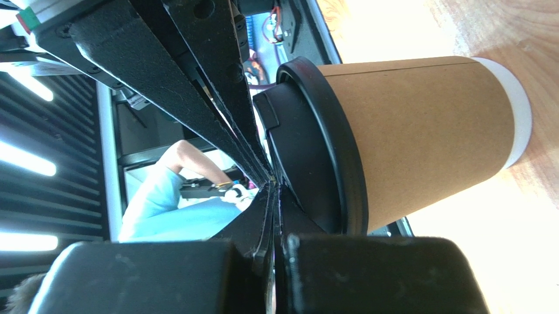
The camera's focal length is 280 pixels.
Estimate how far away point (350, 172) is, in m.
0.093
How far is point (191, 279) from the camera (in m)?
0.031
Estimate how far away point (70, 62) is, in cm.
10.1
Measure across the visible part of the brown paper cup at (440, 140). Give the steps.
Actual size ≈ 6.0 cm
Edges: (416, 59), (456, 193)
Size in the image = sqrt((456 - 416)^2 + (193 - 59)^2) = 140 px
